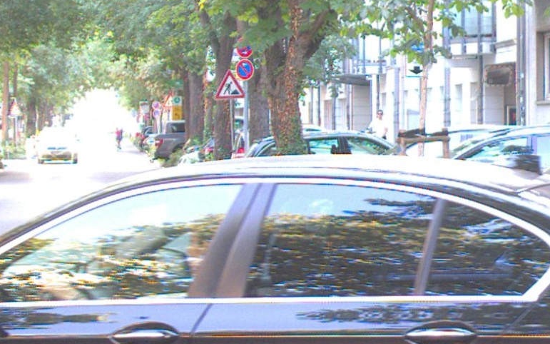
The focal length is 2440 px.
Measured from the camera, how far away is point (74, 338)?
791 cm

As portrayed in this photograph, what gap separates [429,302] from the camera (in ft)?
30.3

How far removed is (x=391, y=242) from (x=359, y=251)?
0.42ft

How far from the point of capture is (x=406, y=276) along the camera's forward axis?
28.7 feet

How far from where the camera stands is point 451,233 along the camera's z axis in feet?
25.3

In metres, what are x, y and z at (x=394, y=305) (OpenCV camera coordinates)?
(0.43, 0.47, 8.70)

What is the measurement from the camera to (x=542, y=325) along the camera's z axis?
7.61 meters

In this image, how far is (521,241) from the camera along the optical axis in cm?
771

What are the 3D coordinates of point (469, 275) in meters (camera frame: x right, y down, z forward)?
(0.62, 0.33, 7.72)

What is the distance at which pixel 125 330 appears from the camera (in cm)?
791

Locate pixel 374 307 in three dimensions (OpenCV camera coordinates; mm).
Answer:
(375, 507, 9228)

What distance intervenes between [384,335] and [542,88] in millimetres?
44657

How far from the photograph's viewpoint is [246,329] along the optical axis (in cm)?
785

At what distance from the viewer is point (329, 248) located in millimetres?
8146

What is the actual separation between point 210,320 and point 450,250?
831mm
